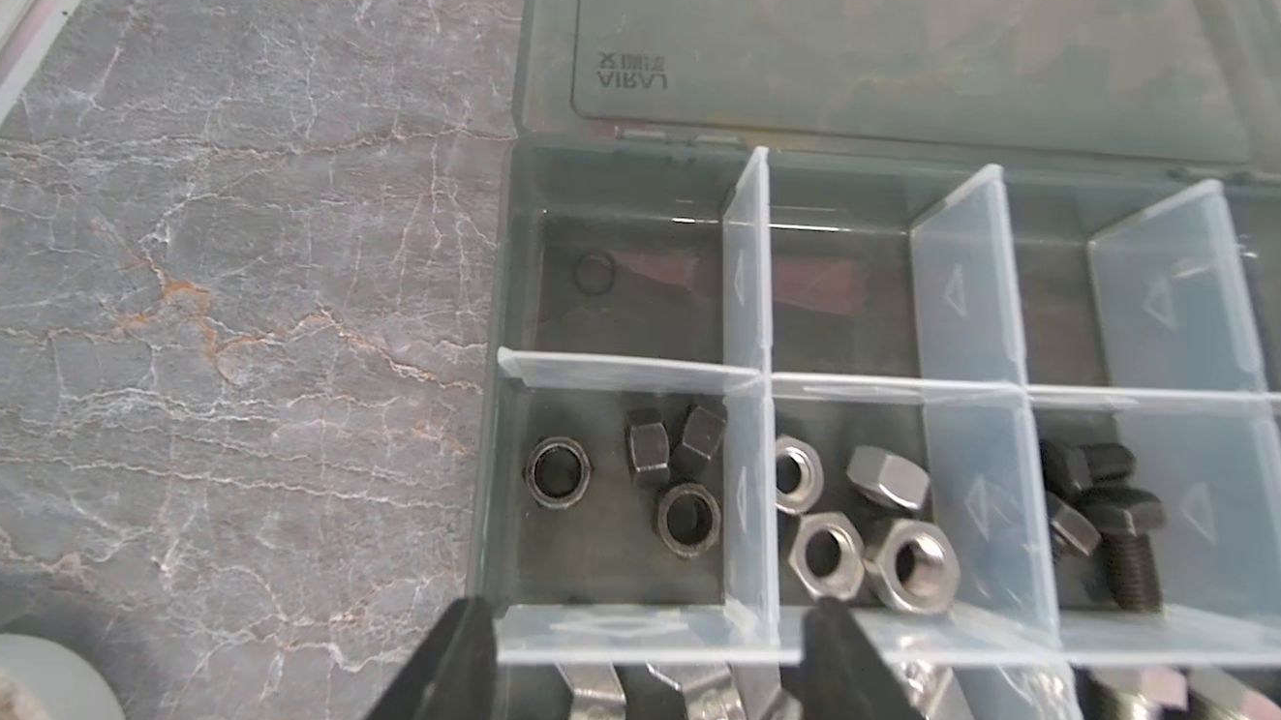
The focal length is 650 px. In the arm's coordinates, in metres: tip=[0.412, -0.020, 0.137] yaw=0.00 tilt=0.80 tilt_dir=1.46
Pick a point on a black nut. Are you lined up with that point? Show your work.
Black nut: pixel (645, 438)
Where the gripper would land if it went straight down: (592, 568)
Error right in the picture: about 0.015 m
Error up in the picture: about 0.036 m
Picture right, in the arm's axes = (cos(yaw), sin(yaw)) = (cos(0.00), sin(0.00)) = (1.000, 0.000)
Picture up, in the arm's axes = (-sin(yaw), cos(yaw)) = (0.000, 1.000)
Move = error right * picture right + error up * picture up = 0.015 * (1.000, 0.000) + 0.036 * (0.000, 1.000) = (0.015, 0.036) m
Goal = tip + move = (0.412, -0.020) + (0.015, 0.036) = (0.427, 0.016) m
Length of the move = sqrt(0.015^2 + 0.036^2) = 0.039 m
Lined up (within 0.02 m)? 0.039 >= 0.02, so no
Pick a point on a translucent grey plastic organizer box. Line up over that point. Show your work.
Translucent grey plastic organizer box: pixel (923, 124)
Where the gripper would land if it went straight down: (592, 568)
Error right in the picture: about 0.131 m
Error up in the picture: about 0.154 m
Picture right, in the arm's axes = (cos(yaw), sin(yaw)) = (cos(0.00), sin(0.00)) = (1.000, 0.000)
Picture up, in the arm's axes = (-sin(yaw), cos(yaw)) = (0.000, 1.000)
Move = error right * picture right + error up * picture up = 0.131 * (1.000, 0.000) + 0.154 * (0.000, 1.000) = (0.131, 0.154) m
Goal = tip + move = (0.412, -0.020) + (0.131, 0.154) = (0.543, 0.134) m
Length of the move = sqrt(0.131^2 + 0.154^2) = 0.202 m
Lined up before moving (within 0.02 m)? 0.202 >= 0.02, so no
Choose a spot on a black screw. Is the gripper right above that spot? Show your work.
Black screw: pixel (1123, 511)
Where the gripper would land if it went straight down: (592, 568)
Error right in the picture: about 0.168 m
Error up in the picture: about 0.015 m
Picture right, in the arm's axes = (cos(yaw), sin(yaw)) = (cos(0.00), sin(0.00)) = (1.000, 0.000)
Picture up, in the arm's axes = (-sin(yaw), cos(yaw)) = (0.000, 1.000)
Move = error right * picture right + error up * picture up = 0.168 * (1.000, 0.000) + 0.015 * (0.000, 1.000) = (0.168, 0.015) m
Goal = tip + move = (0.412, -0.020) + (0.168, 0.015) = (0.580, -0.005) m
Length of the move = sqrt(0.168^2 + 0.015^2) = 0.169 m
Lined up (within 0.02 m)? 0.169 >= 0.02, so no
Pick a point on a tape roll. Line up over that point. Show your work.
Tape roll: pixel (39, 688)
Where the gripper would land if it went straight down: (592, 568)
Error right in the picture: about -0.148 m
Error up in the picture: about -0.024 m
Picture right, in the arm's axes = (cos(yaw), sin(yaw)) = (cos(0.00), sin(0.00)) = (1.000, 0.000)
Picture up, in the arm's axes = (-sin(yaw), cos(yaw)) = (0.000, 1.000)
Move = error right * picture right + error up * picture up = -0.148 * (1.000, 0.000) + (-0.024) * (0.000, 1.000) = (-0.148, -0.024) m
Goal = tip + move = (0.412, -0.020) + (-0.148, -0.024) = (0.264, -0.044) m
Length of the move = sqrt((-0.148)^2 + (-0.024)^2) = 0.150 m
Lined up before moving (within 0.02 m)? 0.150 >= 0.02, so no
